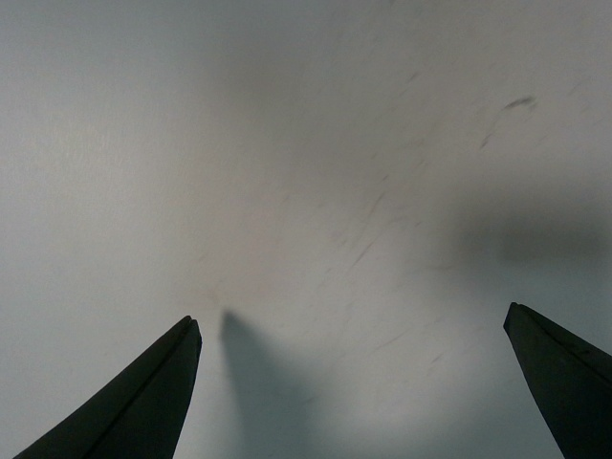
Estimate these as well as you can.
Q: I need to know if the surface at (175,316) is closer than 20 cm to the camera.
A: yes
Q: Give the depth of the surface at (537,314) relative to the camera. Roughly is fine.
A: 9 cm
Q: What is the depth value of the surface at (196,21)? Roughly is fine.
A: 10 cm
Q: what depth is the surface at (3,257) at
Roughly is fine.
A: 11 cm
Q: The surface at (72,261) — depth? Roughly is fine.
A: 11 cm
